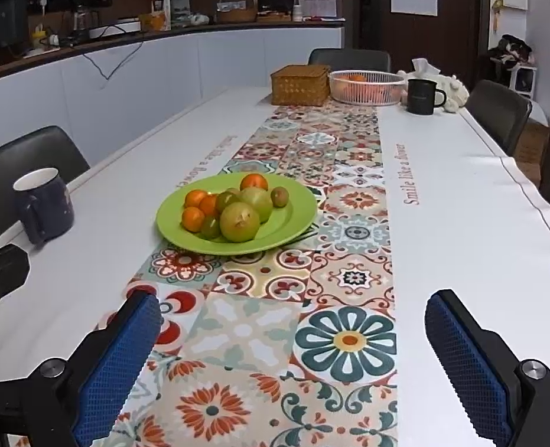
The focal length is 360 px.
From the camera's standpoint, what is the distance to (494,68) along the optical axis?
1.87 metres

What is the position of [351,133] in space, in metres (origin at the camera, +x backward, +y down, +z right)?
(-0.812, -0.208, 0.176)

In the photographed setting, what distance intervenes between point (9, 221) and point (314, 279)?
0.54 meters

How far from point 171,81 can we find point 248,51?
0.52 meters

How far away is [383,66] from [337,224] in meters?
1.16

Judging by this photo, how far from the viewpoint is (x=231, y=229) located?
42.2 centimetres

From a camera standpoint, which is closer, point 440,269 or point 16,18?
point 440,269

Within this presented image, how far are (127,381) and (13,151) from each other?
0.71 meters

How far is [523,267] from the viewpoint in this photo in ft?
1.22

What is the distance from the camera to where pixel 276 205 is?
510 millimetres

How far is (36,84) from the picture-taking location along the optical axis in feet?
3.17

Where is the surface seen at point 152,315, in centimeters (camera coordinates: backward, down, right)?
(-11.0, 3.0, -3.9)

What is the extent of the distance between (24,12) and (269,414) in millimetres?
1716

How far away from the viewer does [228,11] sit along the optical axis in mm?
1944

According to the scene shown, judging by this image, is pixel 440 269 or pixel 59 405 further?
pixel 440 269

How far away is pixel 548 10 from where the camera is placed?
136.3cm

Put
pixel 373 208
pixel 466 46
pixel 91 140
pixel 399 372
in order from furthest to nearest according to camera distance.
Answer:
pixel 466 46 > pixel 91 140 > pixel 373 208 > pixel 399 372

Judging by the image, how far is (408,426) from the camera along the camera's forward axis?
232mm

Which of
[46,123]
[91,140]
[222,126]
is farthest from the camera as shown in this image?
[91,140]

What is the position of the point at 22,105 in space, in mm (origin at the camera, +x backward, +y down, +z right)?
(-932, -356, -832)

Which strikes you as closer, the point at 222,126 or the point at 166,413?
the point at 166,413

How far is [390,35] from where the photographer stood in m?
2.15

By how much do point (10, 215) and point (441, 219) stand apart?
0.72m
